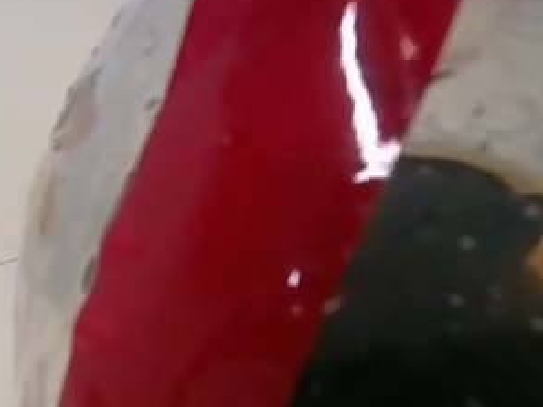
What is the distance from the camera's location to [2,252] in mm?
273

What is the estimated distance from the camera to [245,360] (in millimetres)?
112

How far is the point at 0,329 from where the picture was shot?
0.234m

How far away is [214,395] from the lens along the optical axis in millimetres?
101
